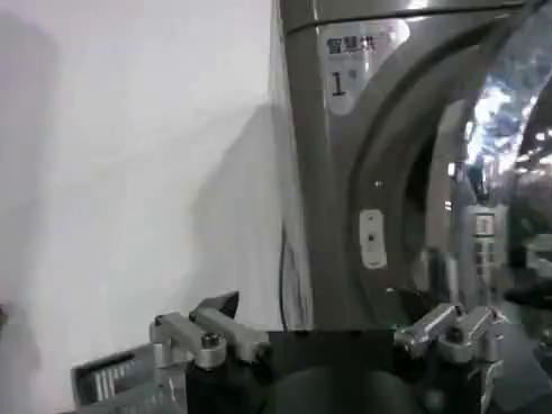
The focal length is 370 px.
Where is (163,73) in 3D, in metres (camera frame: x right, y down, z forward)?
(-0.437, -0.523, 1.500)

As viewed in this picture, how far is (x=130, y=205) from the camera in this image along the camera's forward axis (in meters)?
1.477

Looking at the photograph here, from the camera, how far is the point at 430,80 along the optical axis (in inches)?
20.64

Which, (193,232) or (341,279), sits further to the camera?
(193,232)

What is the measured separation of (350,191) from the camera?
0.541m

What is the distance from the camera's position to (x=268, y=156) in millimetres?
1503

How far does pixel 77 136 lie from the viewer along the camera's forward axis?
1.484 m

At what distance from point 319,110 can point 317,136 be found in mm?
37

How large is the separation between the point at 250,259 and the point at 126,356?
536 mm

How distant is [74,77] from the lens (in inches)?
58.67

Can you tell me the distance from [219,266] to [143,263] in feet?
0.950

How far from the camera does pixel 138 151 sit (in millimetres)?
1487

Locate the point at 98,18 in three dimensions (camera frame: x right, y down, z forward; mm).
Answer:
(-687, -733, 1506)

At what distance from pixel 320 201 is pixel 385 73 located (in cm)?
20.6

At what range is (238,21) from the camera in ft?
4.967

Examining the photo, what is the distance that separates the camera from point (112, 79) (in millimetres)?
1495

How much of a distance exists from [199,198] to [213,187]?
6.8 centimetres

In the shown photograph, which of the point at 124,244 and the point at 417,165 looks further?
the point at 124,244

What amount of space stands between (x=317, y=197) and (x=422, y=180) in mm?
162

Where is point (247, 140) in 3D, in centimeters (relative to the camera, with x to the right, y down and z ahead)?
(-10.9, -26.7, 150.2)

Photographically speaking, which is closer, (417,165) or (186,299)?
(417,165)
